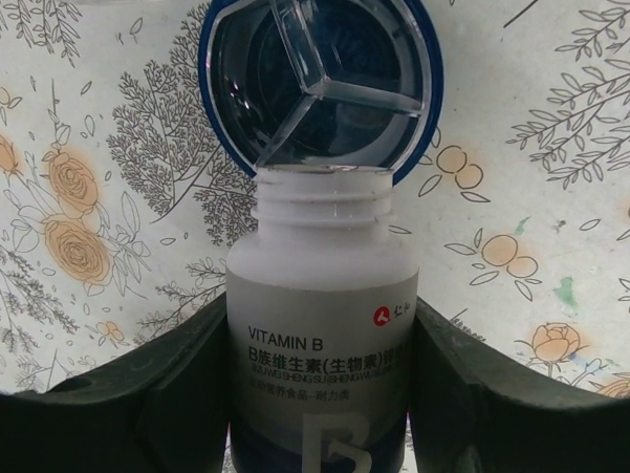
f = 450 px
What's the depth of the spot at pixel x=211, y=223 in this frame? No need to be exact. Reply in plain English.
The depth at the spot at pixel x=211, y=223 is 0.19 meters.
Which one is farther, camera-wise: the spot at pixel x=150, y=44 or the spot at pixel x=539, y=72? Reply in plain English.
Checking the spot at pixel x=150, y=44 against the spot at pixel x=539, y=72, the farther from the camera turns out to be the spot at pixel x=150, y=44.
Looking at this photo, what's the depth of the spot at pixel x=384, y=228? No need to be exact. Reply in plain English.
The depth at the spot at pixel x=384, y=228 is 0.11 meters.
